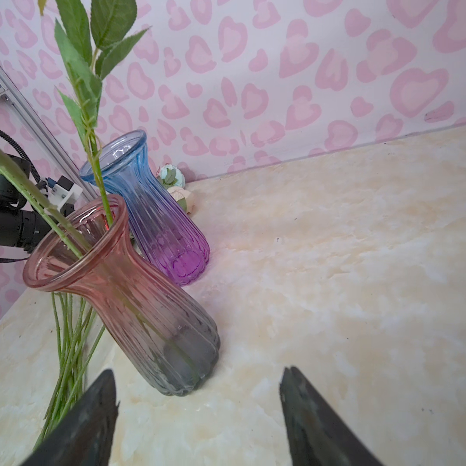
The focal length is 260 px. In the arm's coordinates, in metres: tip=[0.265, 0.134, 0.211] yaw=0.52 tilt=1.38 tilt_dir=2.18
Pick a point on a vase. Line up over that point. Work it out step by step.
Vase: pixel (172, 241)
Going straight down, the gripper lands: below the image
Gap right in the image ≈ -0.104 m
Gap up in the image ≈ 0.265 m
Image right, in the arm's axes = (cos(yaw), sin(yaw)) = (cos(0.52), sin(0.52)) = (0.868, 0.497)
Image up, in the arm's axes = (-sin(yaw), cos(yaw)) = (-0.497, 0.868)
Move = gap right · image right + gap up · image up = -0.104 · (0.868, 0.497) + 0.265 · (-0.497, 0.868) = (-0.222, 0.178) m
New position = tip + move = (0.265, 0.134) + (-0.222, 0.178) = (0.043, 0.312) m
Distance to move = √((-0.222)² + 0.178²) = 0.285 m
Already lined up (within 0.02 m)? 0.285 ≥ 0.02, so no
